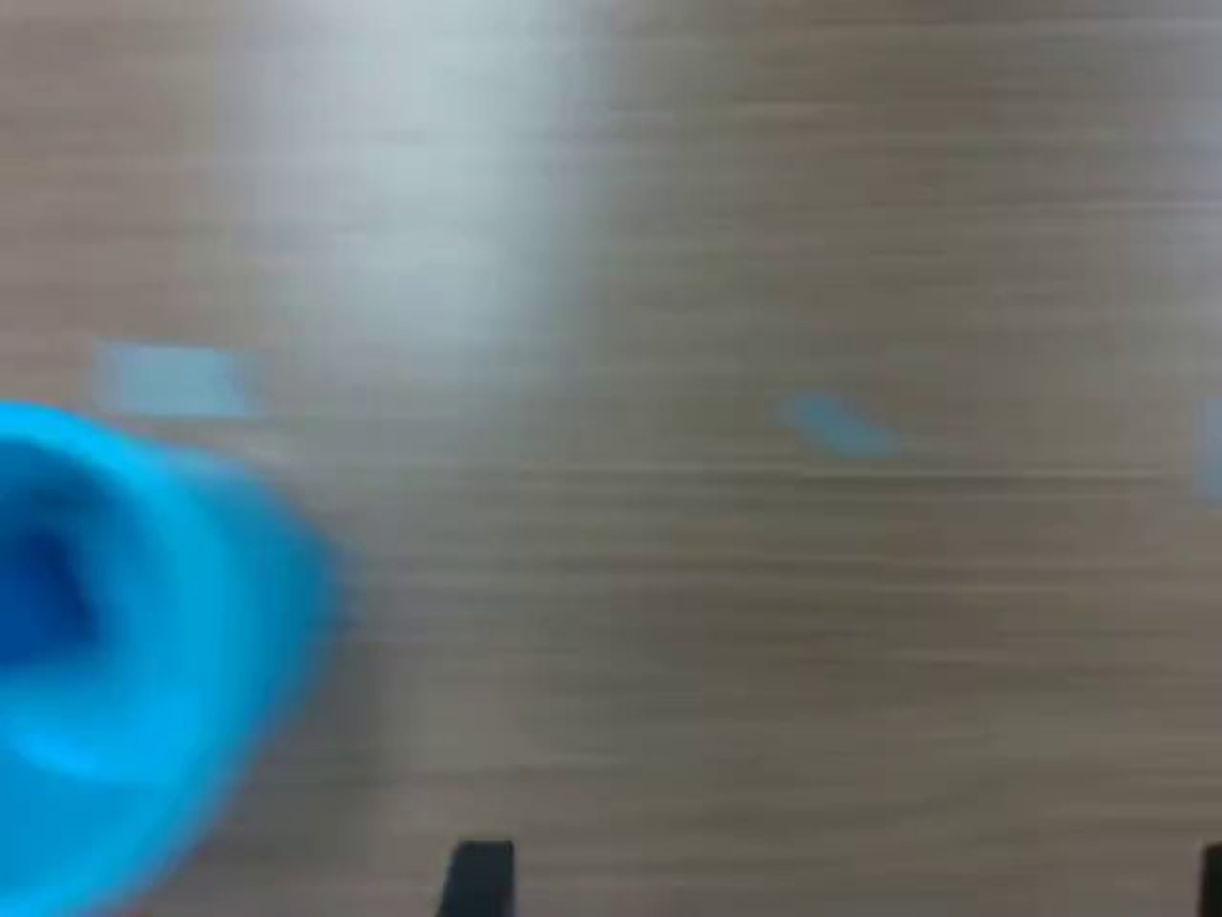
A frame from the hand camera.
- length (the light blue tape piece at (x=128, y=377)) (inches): 1.5
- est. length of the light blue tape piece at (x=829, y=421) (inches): 1.0
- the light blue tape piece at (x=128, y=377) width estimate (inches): 0.7
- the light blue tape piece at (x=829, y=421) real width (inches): 0.4
